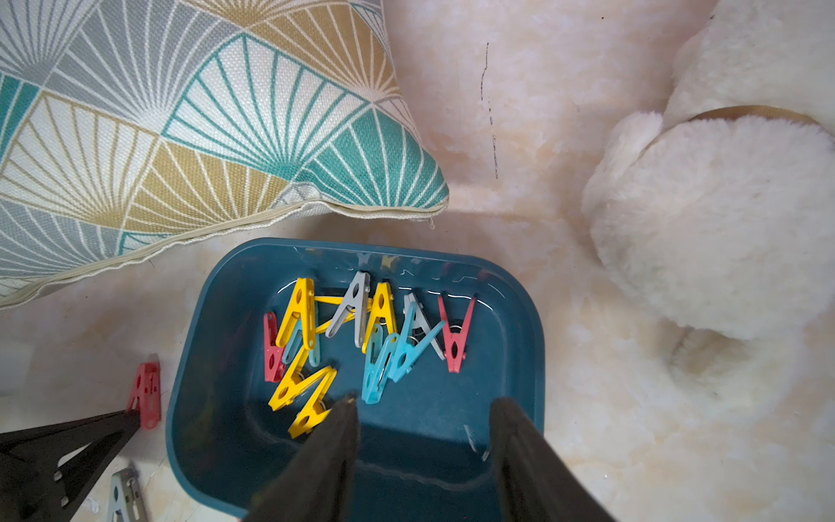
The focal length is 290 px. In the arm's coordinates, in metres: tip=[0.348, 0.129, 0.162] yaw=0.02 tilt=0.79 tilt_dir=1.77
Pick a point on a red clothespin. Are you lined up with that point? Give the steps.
Red clothespin: pixel (143, 401)
Spot straight below the gripper: (454, 386)
Gap right in the picture ≈ -0.292 m
Gap up in the picture ≈ -0.019 m
Picture right, in the arm's axes = (cos(yaw), sin(yaw)) = (cos(0.02), sin(0.02)) = (1.000, 0.020)
Picture up, in the arm's axes = (-sin(yaw), cos(yaw)) = (-0.020, 1.000)
Move = gap right * picture right + gap up * picture up = -0.292 * (1.000, 0.020) + (-0.019) * (-0.020, 1.000) = (-0.292, -0.025) m
Goal = tip + move = (0.348, 0.129) + (-0.292, -0.025) = (0.056, 0.104) m
Distance to move = sqrt((-0.292)^2 + (-0.025)^2) = 0.293 m
Lined up (within 0.02 m)? 0.293 >= 0.02, so no
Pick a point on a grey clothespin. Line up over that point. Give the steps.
Grey clothespin: pixel (422, 325)
Spot straight below the gripper: (454, 386)
Gap right in the picture ≈ -0.023 m
Gap up in the picture ≈ 0.043 m
Picture right, in the arm's axes = (cos(yaw), sin(yaw)) = (cos(0.02), sin(0.02)) = (1.000, 0.020)
Picture up, in the arm's axes = (-sin(yaw), cos(yaw)) = (-0.020, 1.000)
Move = gap right * picture right + gap up * picture up = -0.023 * (1.000, 0.020) + 0.043 * (-0.020, 1.000) = (-0.024, 0.043) m
Goal = tip + move = (0.348, 0.129) + (-0.024, 0.043) = (0.324, 0.172) m
Distance to move = sqrt((-0.024)^2 + 0.043^2) = 0.049 m
Lined up already (within 0.02 m)? 0.049 >= 0.02, so no
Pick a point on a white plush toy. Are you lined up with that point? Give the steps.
White plush toy: pixel (709, 194)
Spot straight below the gripper: (454, 386)
Gap right in the picture ≈ 0.135 m
Gap up in the picture ≈ 0.092 m
Picture right, in the arm's axes = (cos(yaw), sin(yaw)) = (cos(0.02), sin(0.02)) = (1.000, 0.020)
Picture up, in the arm's axes = (-sin(yaw), cos(yaw)) = (-0.020, 1.000)
Move = gap right * picture right + gap up * picture up = 0.135 * (1.000, 0.020) + 0.092 * (-0.020, 1.000) = (0.133, 0.095) m
Goal = tip + move = (0.348, 0.129) + (0.133, 0.095) = (0.481, 0.224) m
Distance to move = sqrt(0.133^2 + 0.095^2) = 0.163 m
Lined up (within 0.02 m)? 0.163 >= 0.02, so no
